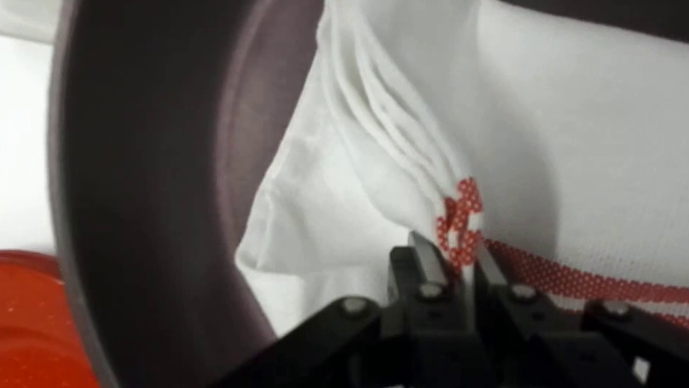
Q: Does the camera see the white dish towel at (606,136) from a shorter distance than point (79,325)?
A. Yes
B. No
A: A. Yes
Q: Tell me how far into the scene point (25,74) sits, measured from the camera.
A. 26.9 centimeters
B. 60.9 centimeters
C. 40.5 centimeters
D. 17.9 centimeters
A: A. 26.9 centimeters
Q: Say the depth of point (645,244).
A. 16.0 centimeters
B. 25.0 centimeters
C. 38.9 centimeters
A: A. 16.0 centimeters
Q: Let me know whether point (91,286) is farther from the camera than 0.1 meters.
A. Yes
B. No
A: A. Yes
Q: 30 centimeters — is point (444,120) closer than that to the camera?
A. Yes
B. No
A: A. Yes
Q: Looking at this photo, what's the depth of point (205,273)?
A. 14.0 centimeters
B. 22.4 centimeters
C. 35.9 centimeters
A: B. 22.4 centimeters
